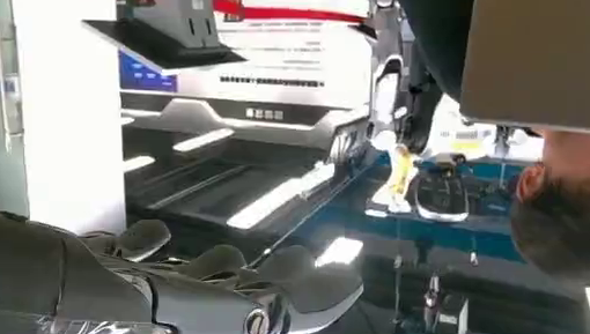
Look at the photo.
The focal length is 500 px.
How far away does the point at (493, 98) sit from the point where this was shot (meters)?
0.26m
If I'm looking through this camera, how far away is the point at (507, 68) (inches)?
10in
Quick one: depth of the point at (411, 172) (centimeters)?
225cm
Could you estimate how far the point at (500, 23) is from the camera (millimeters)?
261mm
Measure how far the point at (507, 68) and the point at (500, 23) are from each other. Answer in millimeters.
23mm
